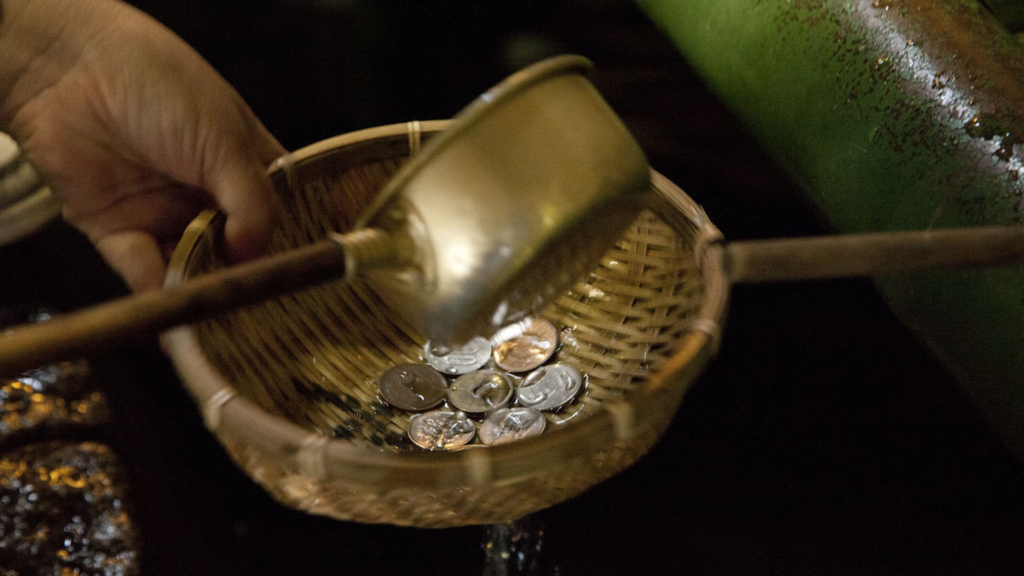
1. What would a ruler say the coin seen at (511, 425) is, lengthwise?
2.2 centimeters
2. What's the span of the copper coin seen at (413, 386) along its longest direction?
2.4 centimeters
3. how far away is the copper coin seen at (413, 386) from the coin seen at (511, 425)
4.1 centimeters
